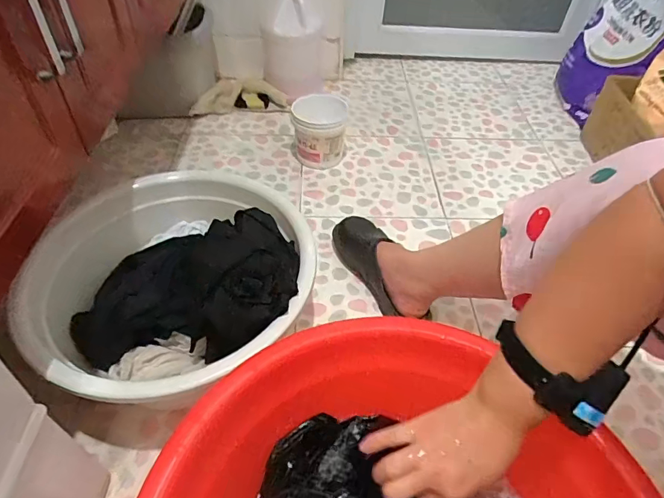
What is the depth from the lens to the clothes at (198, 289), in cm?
62.8
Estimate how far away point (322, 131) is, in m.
0.929
